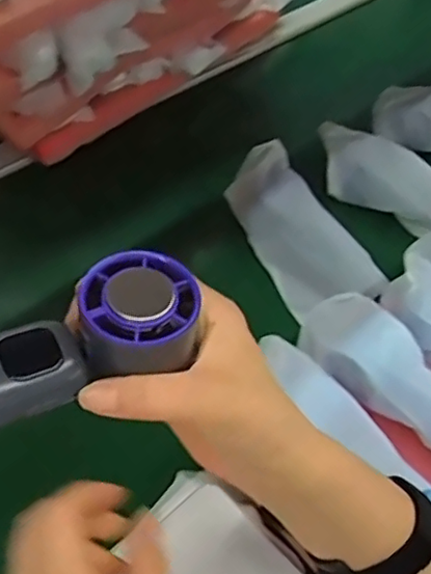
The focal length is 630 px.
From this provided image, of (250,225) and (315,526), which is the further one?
(250,225)

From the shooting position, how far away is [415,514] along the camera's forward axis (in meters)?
0.339

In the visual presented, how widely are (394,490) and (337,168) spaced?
0.410 meters

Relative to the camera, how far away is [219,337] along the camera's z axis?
0.304 metres

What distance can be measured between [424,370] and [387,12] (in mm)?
1189

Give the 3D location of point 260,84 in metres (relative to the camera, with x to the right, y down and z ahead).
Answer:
(0.069, -0.302, 0.956)

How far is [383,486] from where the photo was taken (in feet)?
1.118

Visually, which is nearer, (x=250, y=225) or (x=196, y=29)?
(x=250, y=225)

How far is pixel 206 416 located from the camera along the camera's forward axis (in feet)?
0.916

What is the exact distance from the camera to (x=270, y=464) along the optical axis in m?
0.302

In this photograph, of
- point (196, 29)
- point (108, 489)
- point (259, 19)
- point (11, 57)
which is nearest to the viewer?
point (108, 489)

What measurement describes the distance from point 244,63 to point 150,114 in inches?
6.64

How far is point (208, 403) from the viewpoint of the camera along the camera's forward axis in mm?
281

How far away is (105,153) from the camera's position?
1.041 m

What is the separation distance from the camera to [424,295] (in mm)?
510

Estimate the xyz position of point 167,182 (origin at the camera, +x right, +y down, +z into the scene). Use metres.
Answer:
(-0.077, -0.173, 1.065)

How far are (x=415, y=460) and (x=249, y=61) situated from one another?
25.19 inches

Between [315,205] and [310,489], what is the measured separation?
1.184 ft

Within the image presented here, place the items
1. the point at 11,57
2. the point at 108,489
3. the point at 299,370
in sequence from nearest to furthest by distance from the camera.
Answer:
1. the point at 108,489
2. the point at 299,370
3. the point at 11,57

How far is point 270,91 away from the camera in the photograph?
100.3 cm

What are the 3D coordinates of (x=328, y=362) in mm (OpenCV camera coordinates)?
(89, 59, 488)

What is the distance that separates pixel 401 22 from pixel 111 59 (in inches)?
39.75

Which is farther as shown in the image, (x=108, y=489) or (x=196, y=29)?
(x=196, y=29)
